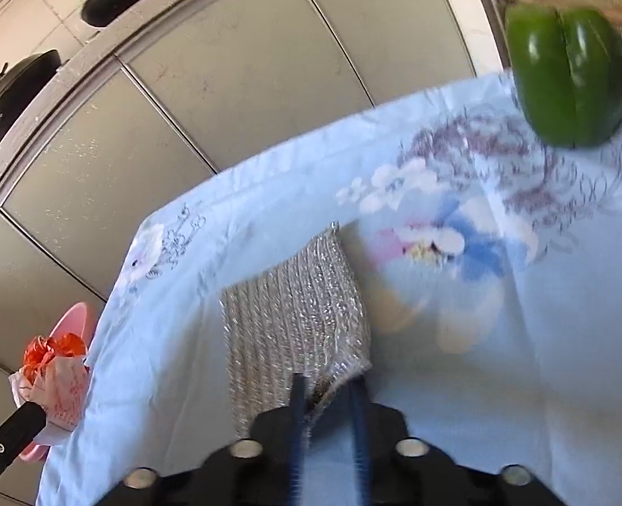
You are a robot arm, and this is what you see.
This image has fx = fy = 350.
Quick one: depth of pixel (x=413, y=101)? 25.1 cm
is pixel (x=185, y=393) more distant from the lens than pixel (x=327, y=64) No
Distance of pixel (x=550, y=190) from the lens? 15.1 cm
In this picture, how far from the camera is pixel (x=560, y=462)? 7.8 cm
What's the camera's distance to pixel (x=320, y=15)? 64.1 cm
